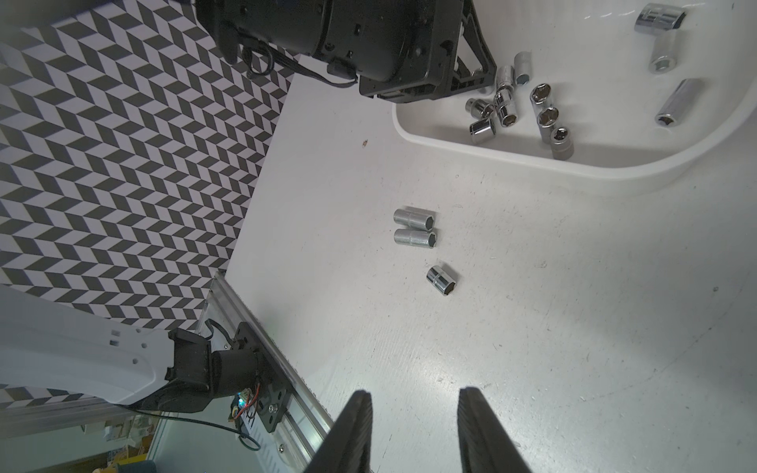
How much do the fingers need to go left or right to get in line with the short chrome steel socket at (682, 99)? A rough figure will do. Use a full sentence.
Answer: The arm's lateral step to align the jaws with the short chrome steel socket at (682, 99) is 0.18 m right.
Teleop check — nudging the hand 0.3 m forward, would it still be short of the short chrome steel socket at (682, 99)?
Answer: No.
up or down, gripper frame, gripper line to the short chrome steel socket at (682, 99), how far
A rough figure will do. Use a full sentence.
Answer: To line the gripper up with the short chrome steel socket at (682, 99) in its own frame, it must move 0.09 m up.
